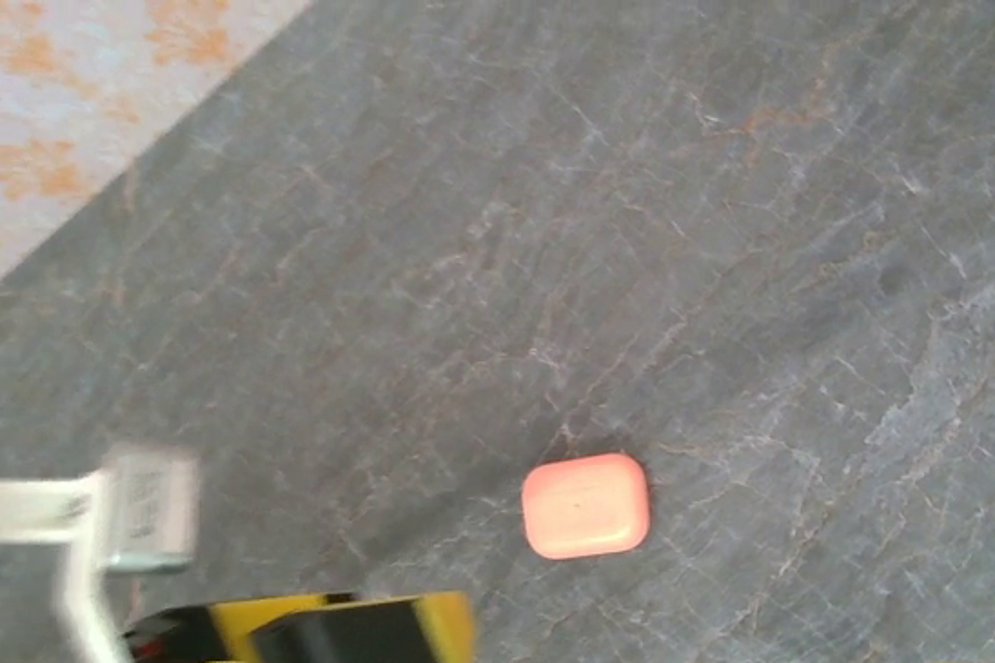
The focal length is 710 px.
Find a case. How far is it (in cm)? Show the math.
Position in the image: (585, 507)
Edges: (521, 515), (649, 498)
Size in the image = √((649 − 521)² + (515 − 498)²) = 129 px
Real size ≈ 6.1 cm
Depth = focal length × real size ÷ size in the image = 710 × 6.1 ÷ 129 = 33.6 cm
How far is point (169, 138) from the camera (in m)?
0.48
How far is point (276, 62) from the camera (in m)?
0.46
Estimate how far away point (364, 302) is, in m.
0.41
